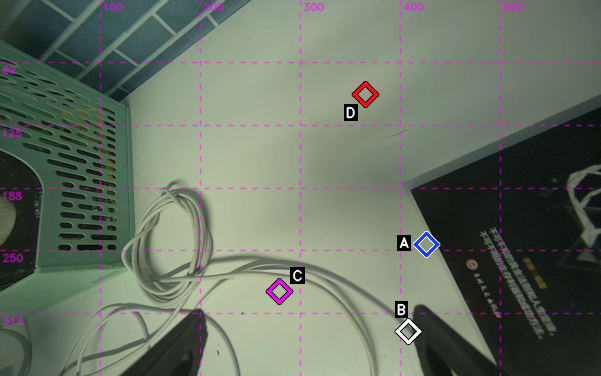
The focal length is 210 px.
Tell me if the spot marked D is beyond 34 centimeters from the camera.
No
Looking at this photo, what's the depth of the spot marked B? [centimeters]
16.3 centimeters
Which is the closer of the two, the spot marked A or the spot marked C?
The spot marked A
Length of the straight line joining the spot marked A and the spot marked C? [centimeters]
13.9 centimeters
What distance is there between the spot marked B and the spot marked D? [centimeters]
20.3 centimeters
